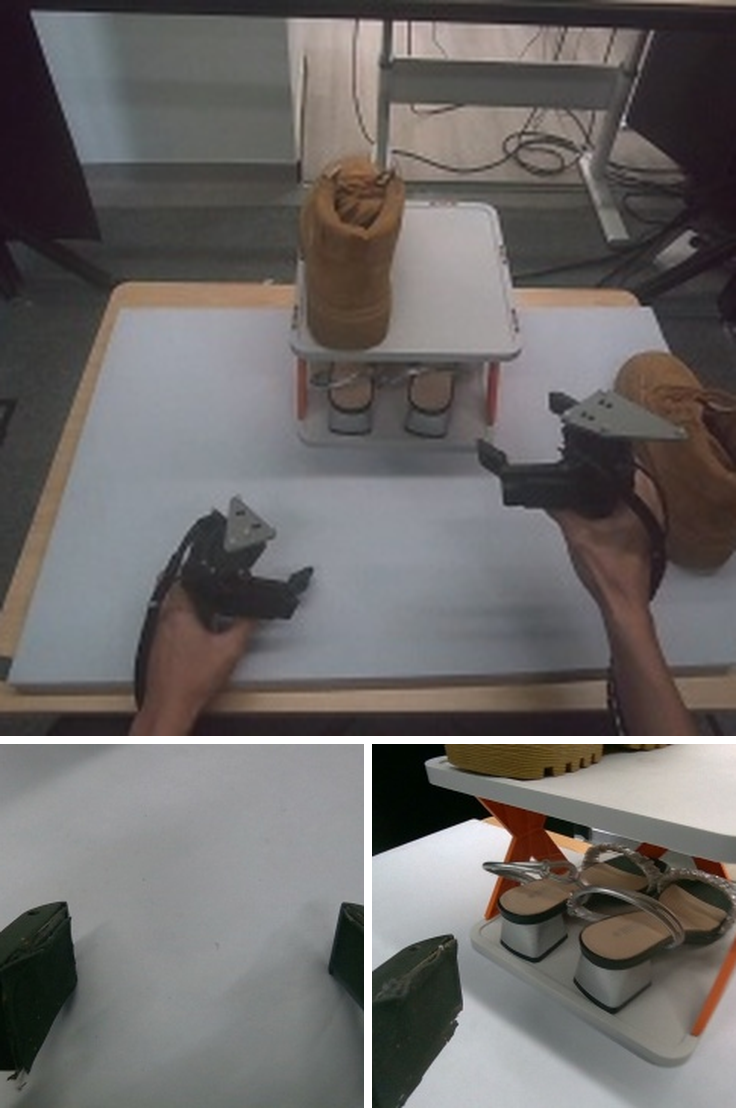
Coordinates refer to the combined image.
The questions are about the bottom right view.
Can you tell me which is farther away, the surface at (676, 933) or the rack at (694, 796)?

the surface at (676, 933)

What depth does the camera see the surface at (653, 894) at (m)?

approximately 0.377 m

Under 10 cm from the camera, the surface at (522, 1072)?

nope

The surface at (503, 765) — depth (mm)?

approximately 200 mm

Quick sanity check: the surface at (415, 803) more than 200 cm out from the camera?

nope

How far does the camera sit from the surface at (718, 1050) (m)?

approximately 0.235 m

